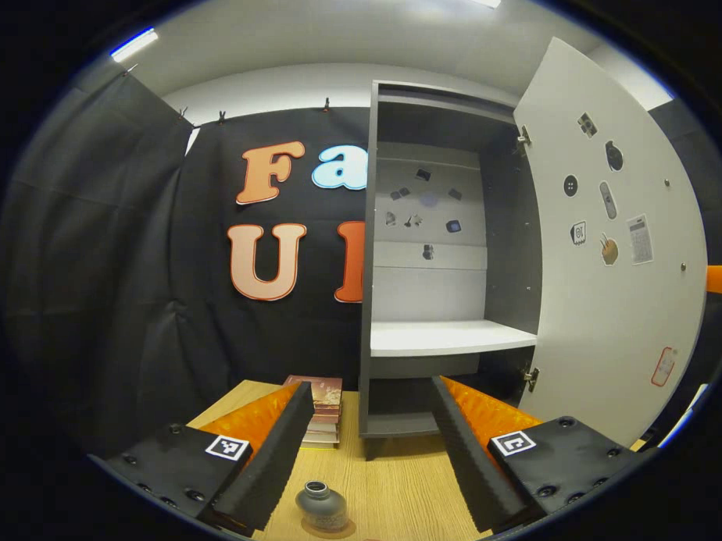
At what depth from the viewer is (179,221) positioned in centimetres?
43.5

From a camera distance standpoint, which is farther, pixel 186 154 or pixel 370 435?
pixel 186 154

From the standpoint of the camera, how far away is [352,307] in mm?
391

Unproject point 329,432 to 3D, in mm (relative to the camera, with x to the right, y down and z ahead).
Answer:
(-35, 198, 214)

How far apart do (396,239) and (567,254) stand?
214 mm

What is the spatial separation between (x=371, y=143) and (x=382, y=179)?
150mm

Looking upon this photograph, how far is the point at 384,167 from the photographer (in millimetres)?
335

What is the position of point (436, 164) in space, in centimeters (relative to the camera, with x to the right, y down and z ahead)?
(11.4, -18.4, 33.7)

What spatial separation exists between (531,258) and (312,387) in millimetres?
316

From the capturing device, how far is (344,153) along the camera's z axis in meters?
0.437

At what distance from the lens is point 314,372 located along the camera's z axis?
396mm

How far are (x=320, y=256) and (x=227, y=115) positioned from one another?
0.536 m

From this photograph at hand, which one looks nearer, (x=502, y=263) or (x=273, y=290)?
(x=502, y=263)

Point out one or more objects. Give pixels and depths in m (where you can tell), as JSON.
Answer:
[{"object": "grey cabinet", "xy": [442, 219], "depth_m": 0.330}, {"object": "round coaster", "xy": [347, 528]}, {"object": "white shelf", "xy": [450, 338], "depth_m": 0.214}, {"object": "silver bottle", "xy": [323, 508]}]

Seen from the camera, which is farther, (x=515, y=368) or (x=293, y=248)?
(x=293, y=248)

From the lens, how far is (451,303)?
318 mm

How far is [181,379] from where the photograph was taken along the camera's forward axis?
412mm

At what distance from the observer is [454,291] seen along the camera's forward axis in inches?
12.54
